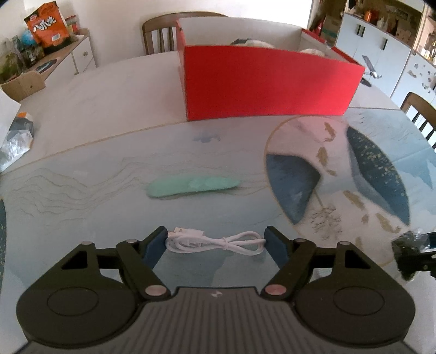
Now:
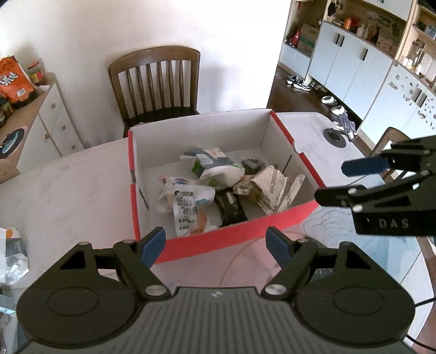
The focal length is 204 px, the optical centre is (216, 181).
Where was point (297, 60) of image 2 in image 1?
hidden
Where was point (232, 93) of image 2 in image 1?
hidden
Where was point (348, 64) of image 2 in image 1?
[369, 53]
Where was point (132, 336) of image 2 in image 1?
on the gripper
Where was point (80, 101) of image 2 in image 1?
[110, 57]
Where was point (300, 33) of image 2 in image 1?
[323, 24]
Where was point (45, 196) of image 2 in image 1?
[71, 92]
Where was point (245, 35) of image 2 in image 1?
[272, 10]
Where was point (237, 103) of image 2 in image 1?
hidden
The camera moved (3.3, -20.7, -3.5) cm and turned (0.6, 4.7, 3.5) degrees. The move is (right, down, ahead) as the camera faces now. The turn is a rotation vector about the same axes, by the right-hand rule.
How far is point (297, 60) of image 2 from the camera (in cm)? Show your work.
Match in image 1: hidden, so can't triangulate
Estimated depth ≈ 226.4 cm
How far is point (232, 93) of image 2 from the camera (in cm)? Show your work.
Match in image 1: hidden, so can't triangulate
Estimated depth ≈ 123.9 cm
